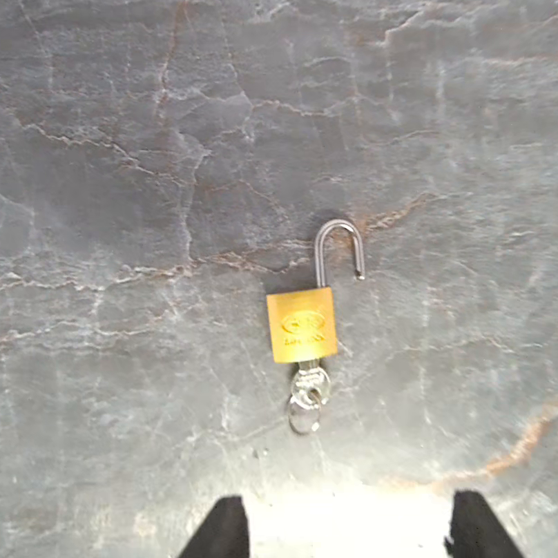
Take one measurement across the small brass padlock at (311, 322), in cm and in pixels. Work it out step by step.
True span ~ 2.6 cm
Edge pixels: (268, 309), (335, 330)
Span in pixels = sqrt((335 - 268)**2 + (330 - 309)**2) = 70 px
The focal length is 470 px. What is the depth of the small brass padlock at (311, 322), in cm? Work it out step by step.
Depth = focal length * true span / span in pixels = 470 * 2.6 / 70 = 17.5 cm
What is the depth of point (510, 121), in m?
0.194
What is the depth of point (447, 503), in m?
0.196
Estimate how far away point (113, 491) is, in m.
0.176
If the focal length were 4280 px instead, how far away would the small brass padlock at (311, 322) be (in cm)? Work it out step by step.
Depth = focal length * true span / span in pixels = 4280 * 2.6 / 70 = 159.0 cm
